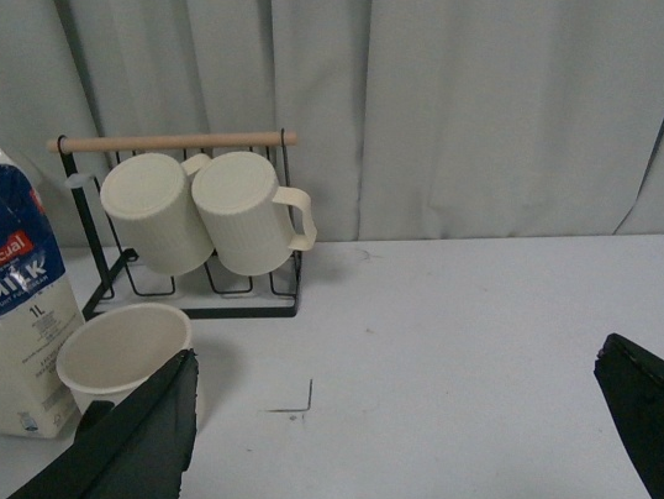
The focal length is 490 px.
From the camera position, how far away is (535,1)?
1.531 ft

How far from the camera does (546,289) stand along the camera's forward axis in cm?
55.3

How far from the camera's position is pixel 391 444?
38.9cm

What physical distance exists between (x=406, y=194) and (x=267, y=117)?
188mm

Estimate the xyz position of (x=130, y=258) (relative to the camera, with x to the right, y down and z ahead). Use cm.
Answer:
(-24.5, 1.1, 59.8)

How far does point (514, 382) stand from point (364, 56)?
34.7cm

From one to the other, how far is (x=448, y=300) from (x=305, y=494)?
267 mm

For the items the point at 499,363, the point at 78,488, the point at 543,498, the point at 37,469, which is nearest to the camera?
the point at 78,488

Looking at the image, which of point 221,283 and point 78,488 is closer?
point 78,488

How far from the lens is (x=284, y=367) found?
463mm

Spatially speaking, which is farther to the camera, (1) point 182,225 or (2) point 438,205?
(2) point 438,205

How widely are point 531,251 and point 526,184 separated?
89mm

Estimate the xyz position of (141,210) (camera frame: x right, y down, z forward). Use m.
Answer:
(-0.159, -0.032, 0.411)

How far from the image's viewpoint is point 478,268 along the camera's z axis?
0.591 meters

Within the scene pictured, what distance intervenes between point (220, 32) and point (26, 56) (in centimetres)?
19.8

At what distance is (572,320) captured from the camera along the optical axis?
50.9 centimetres

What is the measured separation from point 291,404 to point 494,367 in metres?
0.190

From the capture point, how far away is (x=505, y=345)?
1.583 feet

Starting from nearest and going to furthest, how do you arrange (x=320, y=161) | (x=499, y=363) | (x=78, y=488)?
(x=78, y=488), (x=499, y=363), (x=320, y=161)

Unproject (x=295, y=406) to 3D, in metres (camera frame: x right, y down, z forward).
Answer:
(-0.031, 0.135, 0.422)

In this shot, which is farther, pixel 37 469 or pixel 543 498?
pixel 37 469

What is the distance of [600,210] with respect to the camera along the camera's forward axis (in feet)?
2.001

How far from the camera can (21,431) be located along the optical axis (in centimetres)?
37.5
